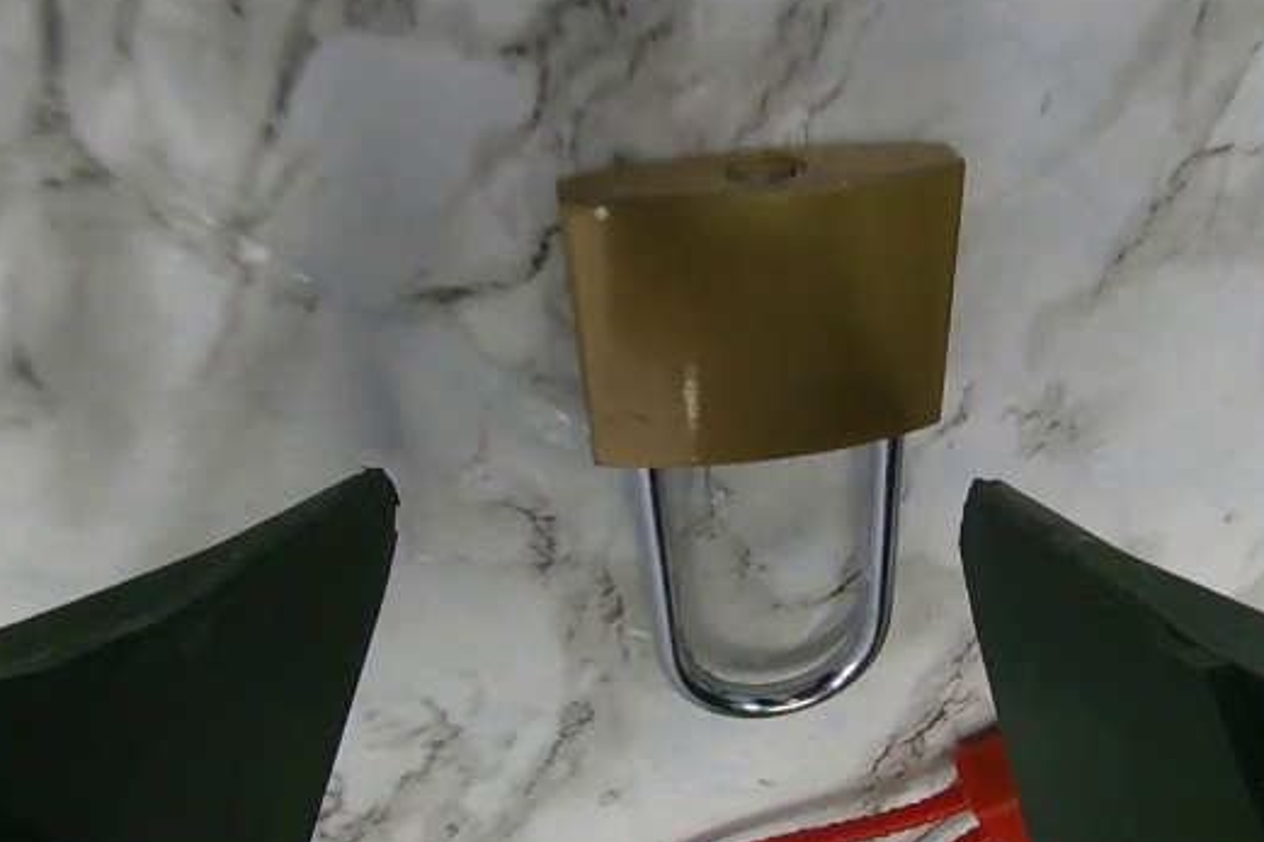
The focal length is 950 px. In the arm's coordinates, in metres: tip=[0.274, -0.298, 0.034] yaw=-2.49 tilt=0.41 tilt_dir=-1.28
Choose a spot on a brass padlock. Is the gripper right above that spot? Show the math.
Brass padlock: at (763, 292)
Spot straight below the gripper: (664, 442)
Gap right in the image ≈ 0.012 m
Gap up in the image ≈ 0.036 m
Image right, in the arm's axes = (cos(yaw), sin(yaw)) = (cos(-2.49), sin(-2.49)) = (-0.795, -0.606)
Image up, in the arm's axes = (-sin(yaw), cos(yaw)) = (0.606, -0.795)
Move = gap right × image right + gap up × image up = 0.012 × (-0.795, -0.606) + 0.036 × (0.606, -0.795) = (0.012, -0.036) m
New position = tip + move = (0.274, -0.298) + (0.012, -0.036) = (0.286, -0.334) m
Distance to move = √(0.012² + (-0.036)²) = 0.038 m
Lined up (within 0.02 m)? 0.038 ≥ 0.02, so no
